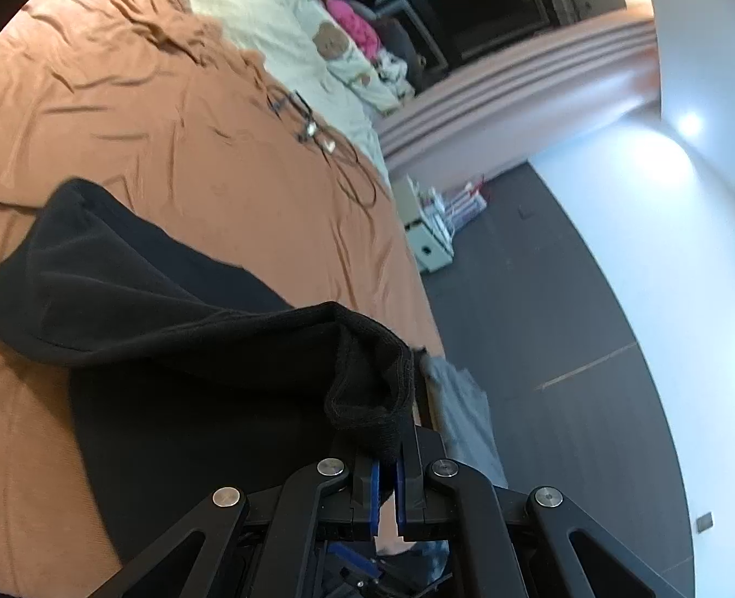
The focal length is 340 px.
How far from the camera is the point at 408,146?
1.627 metres

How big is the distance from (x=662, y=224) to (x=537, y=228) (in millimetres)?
745

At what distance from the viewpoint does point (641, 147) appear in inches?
55.16

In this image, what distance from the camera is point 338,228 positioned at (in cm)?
68.9

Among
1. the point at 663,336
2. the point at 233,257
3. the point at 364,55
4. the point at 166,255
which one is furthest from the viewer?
the point at 364,55

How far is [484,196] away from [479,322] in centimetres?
79.9

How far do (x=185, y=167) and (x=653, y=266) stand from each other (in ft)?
6.075

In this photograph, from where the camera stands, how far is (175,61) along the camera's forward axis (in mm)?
398

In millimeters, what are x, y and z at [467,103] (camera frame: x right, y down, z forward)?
(489, -988, 1426)

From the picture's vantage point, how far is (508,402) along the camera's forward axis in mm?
1430

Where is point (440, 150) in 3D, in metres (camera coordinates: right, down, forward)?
(0.381, -0.803, 1.653)

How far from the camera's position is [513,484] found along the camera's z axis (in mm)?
1262

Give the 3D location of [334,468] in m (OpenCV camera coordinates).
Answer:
(-0.008, 0.040, 0.073)

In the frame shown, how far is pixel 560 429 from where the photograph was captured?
1.241m

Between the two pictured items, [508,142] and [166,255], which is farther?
[508,142]

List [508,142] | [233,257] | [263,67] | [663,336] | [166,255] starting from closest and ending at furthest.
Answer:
[166,255], [233,257], [263,67], [663,336], [508,142]

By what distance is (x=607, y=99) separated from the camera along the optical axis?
133.8cm

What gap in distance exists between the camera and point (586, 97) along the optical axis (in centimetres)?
135.1

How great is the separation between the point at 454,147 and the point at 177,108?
1548 mm

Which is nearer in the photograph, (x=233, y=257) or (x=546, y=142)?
(x=233, y=257)

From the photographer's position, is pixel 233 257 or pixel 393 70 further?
pixel 393 70

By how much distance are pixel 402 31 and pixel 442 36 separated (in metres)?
0.826

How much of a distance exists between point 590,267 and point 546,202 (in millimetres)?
479
